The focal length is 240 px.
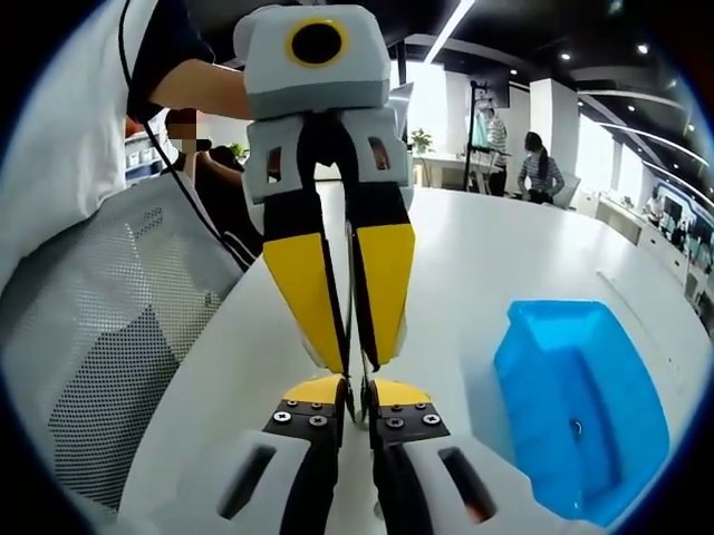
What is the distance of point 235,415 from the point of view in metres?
0.121

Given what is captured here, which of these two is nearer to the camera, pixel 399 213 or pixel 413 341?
pixel 399 213

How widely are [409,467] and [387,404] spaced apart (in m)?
0.037

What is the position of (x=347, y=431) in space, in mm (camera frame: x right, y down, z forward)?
(-7, 95, 119)

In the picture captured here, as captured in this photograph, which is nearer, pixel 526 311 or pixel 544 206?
pixel 526 311

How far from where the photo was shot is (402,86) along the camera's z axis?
63.0 centimetres

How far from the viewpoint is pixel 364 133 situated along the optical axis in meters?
0.102

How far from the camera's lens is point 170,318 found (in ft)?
0.575

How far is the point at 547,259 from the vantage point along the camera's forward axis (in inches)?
11.65

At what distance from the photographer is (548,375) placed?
0.084 meters

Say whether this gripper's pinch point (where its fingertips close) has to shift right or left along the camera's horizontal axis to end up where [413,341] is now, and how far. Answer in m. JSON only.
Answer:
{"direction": "right", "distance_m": 0.040}

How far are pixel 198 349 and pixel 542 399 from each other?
25.3cm

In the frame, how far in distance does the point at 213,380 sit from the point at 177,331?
8.2 cm

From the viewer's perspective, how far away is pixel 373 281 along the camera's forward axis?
0.078 m

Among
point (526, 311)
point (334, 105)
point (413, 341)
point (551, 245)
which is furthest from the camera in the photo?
point (551, 245)

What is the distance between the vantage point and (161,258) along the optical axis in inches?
7.05

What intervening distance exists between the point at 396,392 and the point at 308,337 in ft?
0.158

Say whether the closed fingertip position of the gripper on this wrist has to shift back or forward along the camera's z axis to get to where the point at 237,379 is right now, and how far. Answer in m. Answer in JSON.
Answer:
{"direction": "forward", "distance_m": 0.020}

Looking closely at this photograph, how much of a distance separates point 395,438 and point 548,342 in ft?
0.553

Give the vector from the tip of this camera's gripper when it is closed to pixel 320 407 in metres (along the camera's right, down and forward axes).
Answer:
(-0.018, -0.011, -0.047)

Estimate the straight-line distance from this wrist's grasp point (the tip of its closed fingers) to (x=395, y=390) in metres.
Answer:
0.036

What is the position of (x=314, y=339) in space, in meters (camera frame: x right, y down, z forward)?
(-0.015, 0.021, 0.074)

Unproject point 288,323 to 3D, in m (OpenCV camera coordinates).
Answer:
(-0.063, 0.044, 0.200)

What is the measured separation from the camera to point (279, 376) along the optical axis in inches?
5.99

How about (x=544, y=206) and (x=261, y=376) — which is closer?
(x=261, y=376)

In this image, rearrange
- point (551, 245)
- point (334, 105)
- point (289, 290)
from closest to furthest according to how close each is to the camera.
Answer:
point (289, 290) → point (334, 105) → point (551, 245)

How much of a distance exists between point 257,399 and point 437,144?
13.783 ft
